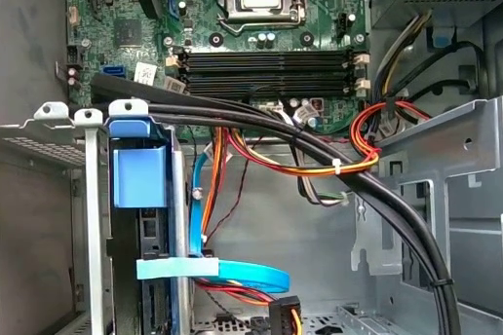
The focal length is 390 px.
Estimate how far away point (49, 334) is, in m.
0.254
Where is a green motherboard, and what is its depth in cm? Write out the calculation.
Location: (114, 33)
Endpoints: (68, 40), (366, 40)
Size in pixels = 366 − 68 = 298 px
Real size ≈ 24.3 cm
Depth = focal length × real size / size in pixels = 390 × 24.3 / 298 = 31.8 cm
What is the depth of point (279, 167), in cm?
24.1
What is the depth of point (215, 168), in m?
0.253
